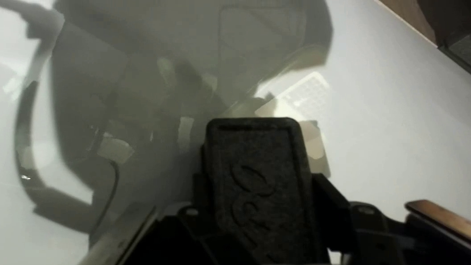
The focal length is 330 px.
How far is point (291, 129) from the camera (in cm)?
16.6
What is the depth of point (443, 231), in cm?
10.9
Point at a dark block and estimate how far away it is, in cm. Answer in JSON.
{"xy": [258, 178], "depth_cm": 15.0}
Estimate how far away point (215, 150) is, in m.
0.15
